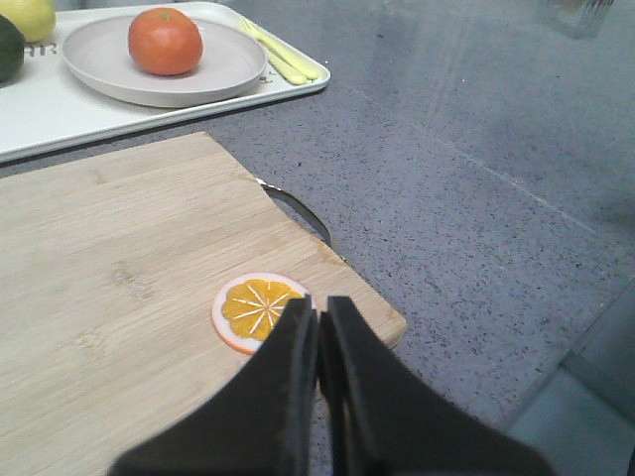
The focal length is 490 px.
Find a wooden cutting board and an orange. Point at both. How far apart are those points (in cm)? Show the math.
Wooden cutting board: pixel (122, 243), depth ≈ 30.1 cm
Orange: pixel (164, 39), depth ≈ 46.4 cm
Gap across the image ≈ 18.6 cm
Depth gap = 46.4 - 30.1 = 16.3 cm
Total distance = sqrt(gap across the image^2 + depth gap^2) = sqrt(18.6^2 + 16.3^2) = 24.7 cm
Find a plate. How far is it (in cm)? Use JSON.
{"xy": [230, 68], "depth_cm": 54.6}
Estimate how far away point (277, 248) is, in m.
0.315
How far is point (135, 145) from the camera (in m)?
0.410
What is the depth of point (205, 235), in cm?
31.5
